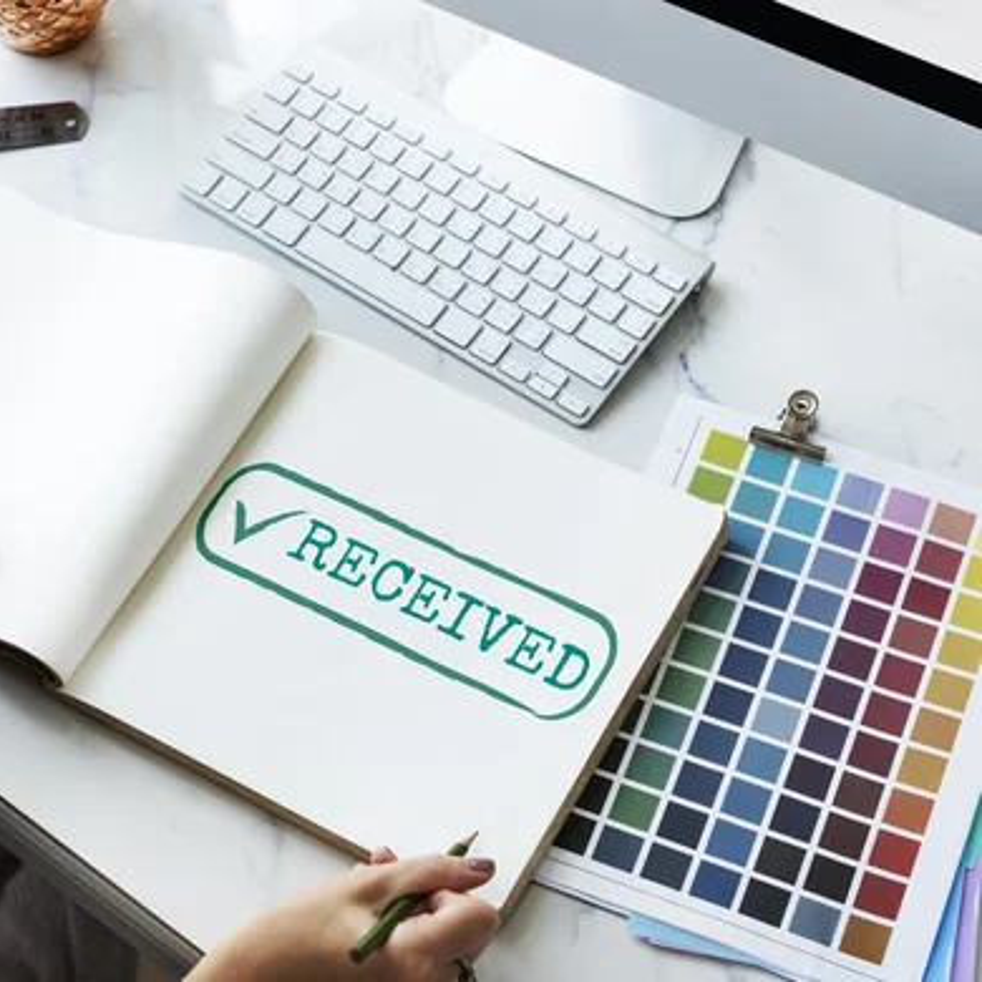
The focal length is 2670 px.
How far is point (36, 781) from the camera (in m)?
1.282
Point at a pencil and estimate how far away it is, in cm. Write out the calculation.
Position in the image: (396, 915)
Opposite edges: (353, 963), (472, 837)
Apparent size = sqrt((472 - 353)^2 + (963 - 837)^2) = 173 px
Actual size ≈ 7.8 cm
Distance = focal length * actual size / apparent size = 2670 * 7.8 / 173 = 120.4 cm
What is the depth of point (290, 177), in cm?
147.3
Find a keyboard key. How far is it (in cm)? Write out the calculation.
Position in the image: (371, 278)
Opposite edges: (303, 237), (439, 316)
Apparent size = sqrt((439 - 303)^2 + (316 - 237)^2) = 157 px
Actual size ≈ 8.4 cm
Distance = focal length * actual size / apparent size = 2670 * 8.4 / 157 = 142.9 cm
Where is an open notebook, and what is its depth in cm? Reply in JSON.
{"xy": [273, 537], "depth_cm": 132.9}
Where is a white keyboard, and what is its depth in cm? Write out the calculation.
Position in the image: (446, 232)
Opposite edges: (230, 127), (653, 338)
Apparent size = sqrt((653 - 230)^2 + (338 - 127)^2) = 473 px
Actual size ≈ 25.5 cm
Distance = focal length * actual size / apparent size = 2670 * 25.5 / 473 = 143.9 cm
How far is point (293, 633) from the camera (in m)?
1.297
